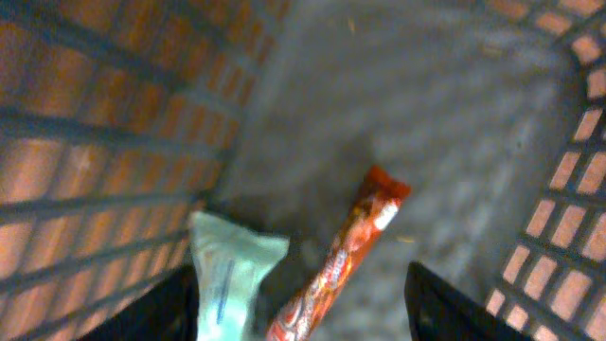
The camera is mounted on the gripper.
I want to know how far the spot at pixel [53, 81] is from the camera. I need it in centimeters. 12.7
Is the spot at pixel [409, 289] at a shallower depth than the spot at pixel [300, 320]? Yes.
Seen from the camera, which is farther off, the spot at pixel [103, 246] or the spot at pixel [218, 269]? spot at pixel [218, 269]
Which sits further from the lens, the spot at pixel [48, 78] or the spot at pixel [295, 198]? spot at pixel [295, 198]
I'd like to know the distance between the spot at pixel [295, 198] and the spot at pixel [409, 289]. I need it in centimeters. 18.1
